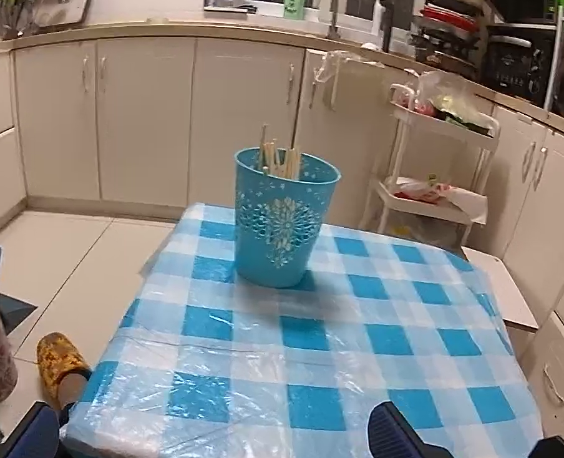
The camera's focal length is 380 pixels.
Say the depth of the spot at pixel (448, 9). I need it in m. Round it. about 1.4 metres
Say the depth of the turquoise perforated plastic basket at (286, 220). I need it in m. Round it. about 0.5 metres
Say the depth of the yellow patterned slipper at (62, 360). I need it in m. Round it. about 0.7 metres
